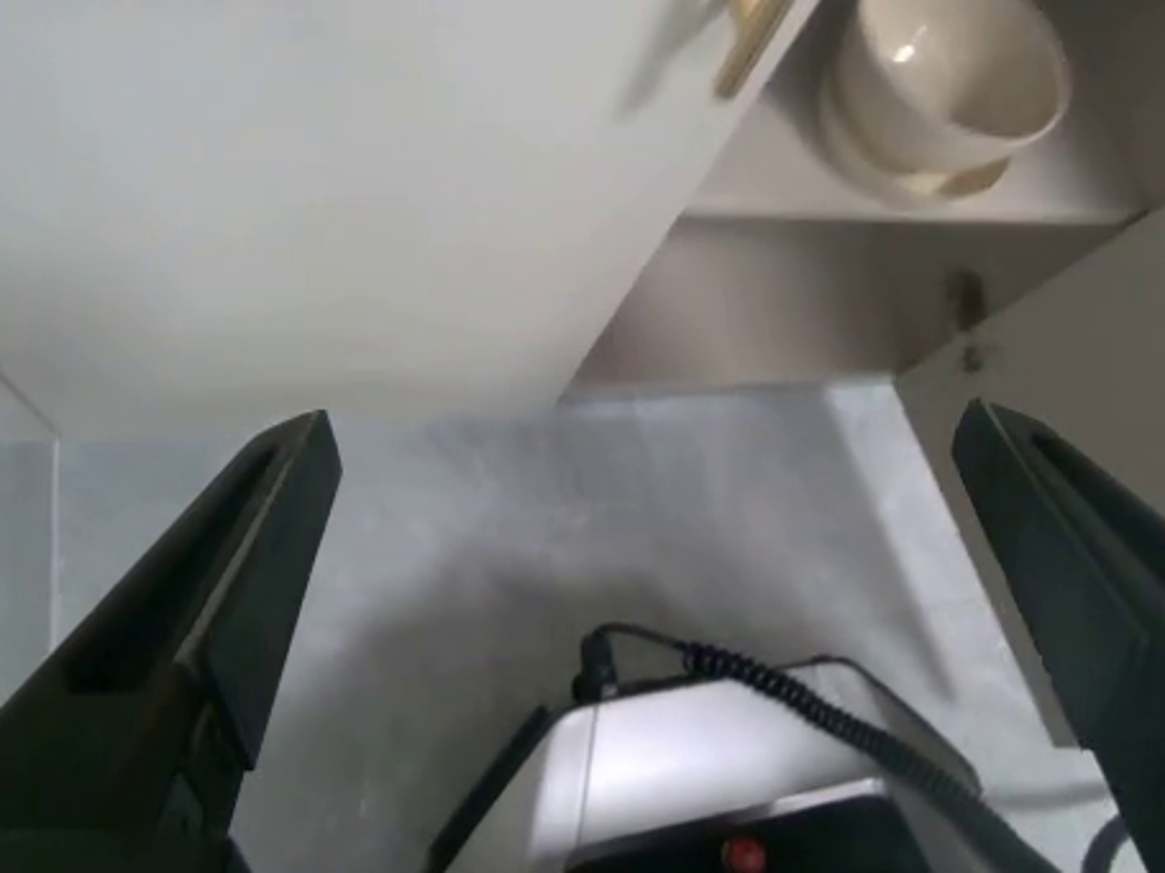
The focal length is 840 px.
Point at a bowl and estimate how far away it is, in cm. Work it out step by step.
Location: (953, 65)
Edges: (838, 87), (1068, 87)
Size in the image = 1068 − 838 = 230 px
True size ≈ 14.1 cm
Depth = focal length × true size ÷ size in the image = 840 × 14.1 ÷ 230 = 51.5 cm
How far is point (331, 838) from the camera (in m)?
0.704
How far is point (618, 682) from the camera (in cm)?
60.1
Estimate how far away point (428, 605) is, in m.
0.780
